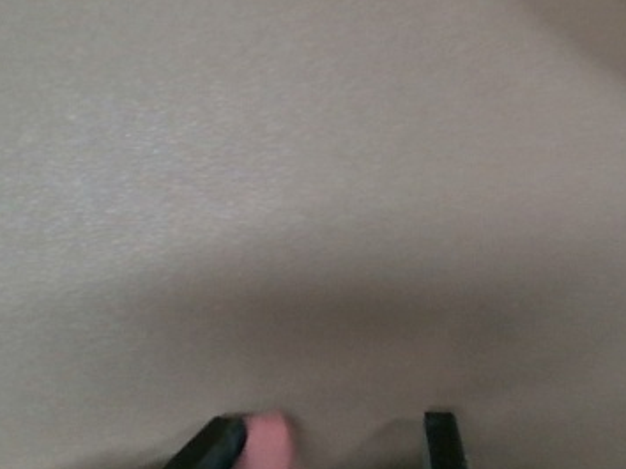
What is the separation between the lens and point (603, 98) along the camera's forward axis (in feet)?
0.55

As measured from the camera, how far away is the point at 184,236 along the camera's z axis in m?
0.16

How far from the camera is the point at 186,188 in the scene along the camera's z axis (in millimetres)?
161

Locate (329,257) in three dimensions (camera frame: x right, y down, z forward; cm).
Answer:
(0.4, 0.5, 16.3)

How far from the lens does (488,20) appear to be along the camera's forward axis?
0.546 feet

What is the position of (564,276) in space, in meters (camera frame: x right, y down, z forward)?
(0.063, 0.011, 0.166)

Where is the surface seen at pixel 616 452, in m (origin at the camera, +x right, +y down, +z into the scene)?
(0.075, 0.054, 0.166)

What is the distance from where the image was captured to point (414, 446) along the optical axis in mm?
163

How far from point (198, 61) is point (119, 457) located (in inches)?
3.61

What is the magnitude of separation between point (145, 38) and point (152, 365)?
0.08 metres

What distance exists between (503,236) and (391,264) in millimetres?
29

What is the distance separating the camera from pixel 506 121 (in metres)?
0.17

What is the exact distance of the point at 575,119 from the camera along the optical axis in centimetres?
16.7

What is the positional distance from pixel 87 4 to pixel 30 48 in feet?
0.05

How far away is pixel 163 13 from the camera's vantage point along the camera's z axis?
162 millimetres

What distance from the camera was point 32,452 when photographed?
15.8 cm

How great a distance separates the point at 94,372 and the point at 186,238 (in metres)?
0.04

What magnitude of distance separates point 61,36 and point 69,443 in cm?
9.2
